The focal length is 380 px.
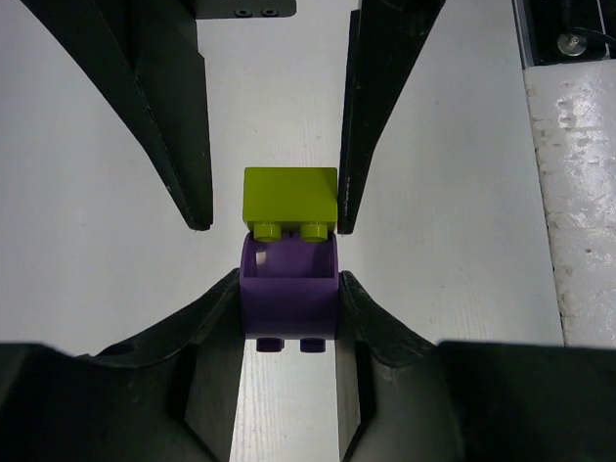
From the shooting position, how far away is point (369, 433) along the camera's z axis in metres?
0.07

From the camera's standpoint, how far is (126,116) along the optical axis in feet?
0.34

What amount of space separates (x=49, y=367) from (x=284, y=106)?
1.334ft

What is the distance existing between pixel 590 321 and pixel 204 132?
39.4 centimetres

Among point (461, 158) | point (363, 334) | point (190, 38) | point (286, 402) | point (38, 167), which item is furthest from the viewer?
point (38, 167)

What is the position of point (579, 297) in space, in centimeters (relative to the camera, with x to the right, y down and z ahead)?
(25.9, 6.3, 36.3)

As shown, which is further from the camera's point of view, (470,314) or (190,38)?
(470,314)

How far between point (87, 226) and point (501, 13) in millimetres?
506

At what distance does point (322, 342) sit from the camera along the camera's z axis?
0.429ft

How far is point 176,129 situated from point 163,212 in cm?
31.0

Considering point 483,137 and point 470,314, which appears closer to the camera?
point 470,314

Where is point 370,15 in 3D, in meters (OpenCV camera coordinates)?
(0.013, -0.047, 0.083)

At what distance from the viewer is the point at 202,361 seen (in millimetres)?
81

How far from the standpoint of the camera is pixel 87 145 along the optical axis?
0.42 metres

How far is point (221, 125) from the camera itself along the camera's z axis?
41.7cm

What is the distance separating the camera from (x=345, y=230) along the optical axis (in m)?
0.14

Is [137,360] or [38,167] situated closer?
[137,360]

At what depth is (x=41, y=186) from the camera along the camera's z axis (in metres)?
0.42

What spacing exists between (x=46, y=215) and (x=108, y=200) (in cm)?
7.2

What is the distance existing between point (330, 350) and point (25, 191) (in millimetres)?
378

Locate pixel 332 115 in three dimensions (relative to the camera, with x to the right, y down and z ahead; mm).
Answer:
(27, -124, 411)

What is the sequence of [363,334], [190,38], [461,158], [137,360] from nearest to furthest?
1. [137,360]
2. [363,334]
3. [190,38]
4. [461,158]

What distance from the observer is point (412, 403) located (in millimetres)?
49
